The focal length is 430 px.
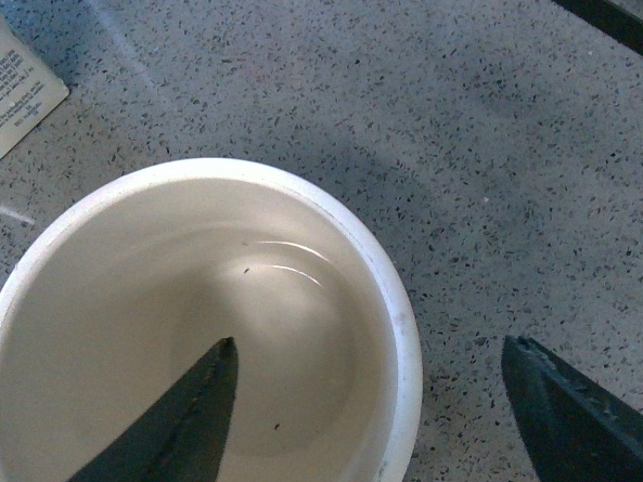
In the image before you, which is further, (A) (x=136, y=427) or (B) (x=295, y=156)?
(B) (x=295, y=156)

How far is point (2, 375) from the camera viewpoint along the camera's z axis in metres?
0.100

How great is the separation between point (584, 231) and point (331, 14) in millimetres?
162

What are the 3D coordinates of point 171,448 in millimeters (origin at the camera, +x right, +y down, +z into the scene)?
(-24, 34, 69)

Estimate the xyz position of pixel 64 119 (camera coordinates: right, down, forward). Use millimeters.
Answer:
(-126, -59, 210)

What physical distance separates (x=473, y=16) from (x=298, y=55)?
9.1 cm

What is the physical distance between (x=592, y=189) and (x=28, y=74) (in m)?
0.252

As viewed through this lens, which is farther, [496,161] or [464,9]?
[464,9]

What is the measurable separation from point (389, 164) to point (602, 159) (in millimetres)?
98

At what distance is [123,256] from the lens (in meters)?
0.124

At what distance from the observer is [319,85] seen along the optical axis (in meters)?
0.213

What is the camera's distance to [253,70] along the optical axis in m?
0.216

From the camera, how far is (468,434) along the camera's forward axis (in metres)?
0.171

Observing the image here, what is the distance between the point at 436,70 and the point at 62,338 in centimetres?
19.4

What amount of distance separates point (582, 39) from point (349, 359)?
19.4 cm

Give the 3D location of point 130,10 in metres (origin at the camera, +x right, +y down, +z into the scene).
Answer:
(-0.100, -0.122, 0.227)

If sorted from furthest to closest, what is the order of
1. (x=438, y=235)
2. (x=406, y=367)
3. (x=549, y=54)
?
(x=549, y=54) > (x=438, y=235) > (x=406, y=367)

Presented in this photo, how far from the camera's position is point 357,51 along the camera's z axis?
0.713ft

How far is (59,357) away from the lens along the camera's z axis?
0.378 feet

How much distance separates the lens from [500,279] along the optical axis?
0.186 m

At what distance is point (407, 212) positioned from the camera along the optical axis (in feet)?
0.639

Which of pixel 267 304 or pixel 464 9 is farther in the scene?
pixel 464 9

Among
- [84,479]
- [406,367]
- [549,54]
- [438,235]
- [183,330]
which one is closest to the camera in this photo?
[84,479]
